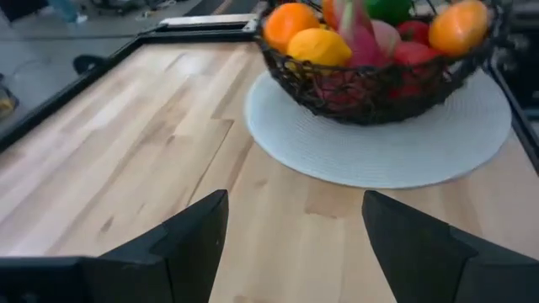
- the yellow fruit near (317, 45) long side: 71 millimeters
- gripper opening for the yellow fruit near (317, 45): 40 millimeters
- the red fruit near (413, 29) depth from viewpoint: 372 millimeters
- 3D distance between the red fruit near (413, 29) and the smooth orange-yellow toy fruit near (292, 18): 178 millimeters
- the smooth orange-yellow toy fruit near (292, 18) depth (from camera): 321 millimeters
